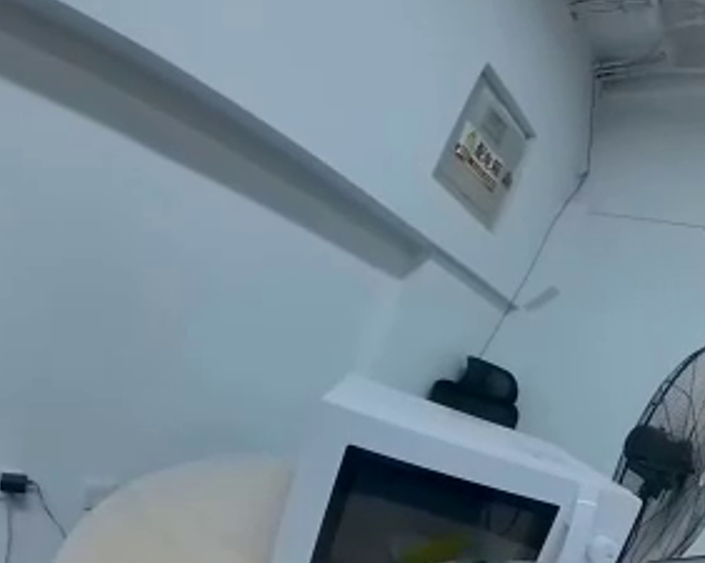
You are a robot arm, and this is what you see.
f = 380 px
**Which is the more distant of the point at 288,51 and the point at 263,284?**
The point at 263,284.

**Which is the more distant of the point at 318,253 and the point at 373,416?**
The point at 318,253.

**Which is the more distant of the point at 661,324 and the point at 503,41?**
The point at 503,41.

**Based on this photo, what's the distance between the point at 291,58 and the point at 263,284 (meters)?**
Approximately 0.65 m.

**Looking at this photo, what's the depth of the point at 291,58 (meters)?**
Approximately 1.03 m.

